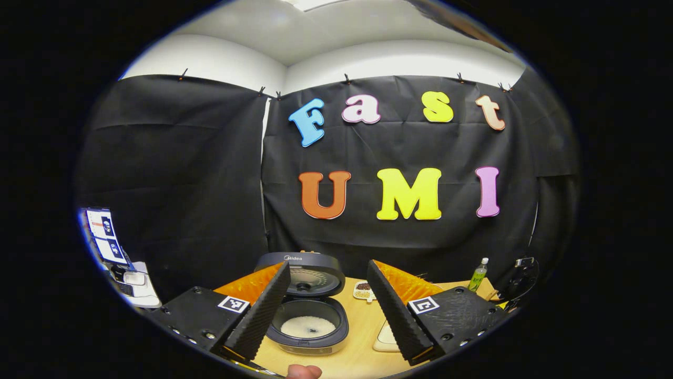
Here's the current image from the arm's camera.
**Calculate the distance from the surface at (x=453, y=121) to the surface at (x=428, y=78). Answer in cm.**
~36.9cm

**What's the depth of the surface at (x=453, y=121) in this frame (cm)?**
~66.8cm

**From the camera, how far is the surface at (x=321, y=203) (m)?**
~0.929m

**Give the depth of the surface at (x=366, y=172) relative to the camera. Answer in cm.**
~84.9cm

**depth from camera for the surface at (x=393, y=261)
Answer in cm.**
~77.4cm

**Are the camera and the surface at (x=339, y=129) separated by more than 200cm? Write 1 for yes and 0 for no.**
0

